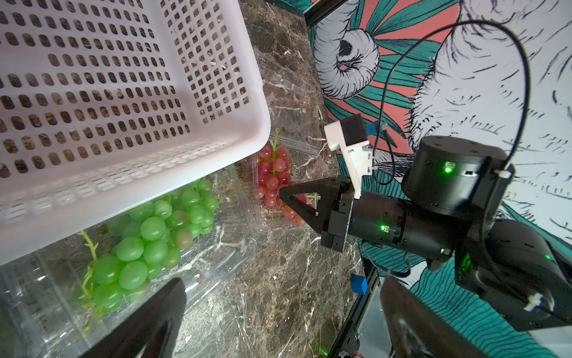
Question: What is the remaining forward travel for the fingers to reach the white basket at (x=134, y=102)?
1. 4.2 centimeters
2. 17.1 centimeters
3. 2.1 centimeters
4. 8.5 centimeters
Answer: 2

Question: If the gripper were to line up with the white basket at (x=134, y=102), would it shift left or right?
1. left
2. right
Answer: 1

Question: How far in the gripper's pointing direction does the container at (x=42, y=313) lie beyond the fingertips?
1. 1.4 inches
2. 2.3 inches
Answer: 1

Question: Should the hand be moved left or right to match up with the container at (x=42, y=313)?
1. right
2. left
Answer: 2

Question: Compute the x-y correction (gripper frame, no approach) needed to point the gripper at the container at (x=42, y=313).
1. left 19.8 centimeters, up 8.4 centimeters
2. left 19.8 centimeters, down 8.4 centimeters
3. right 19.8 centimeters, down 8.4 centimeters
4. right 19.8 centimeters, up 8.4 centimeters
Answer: 2

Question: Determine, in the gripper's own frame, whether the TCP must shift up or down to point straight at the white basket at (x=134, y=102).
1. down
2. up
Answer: 2

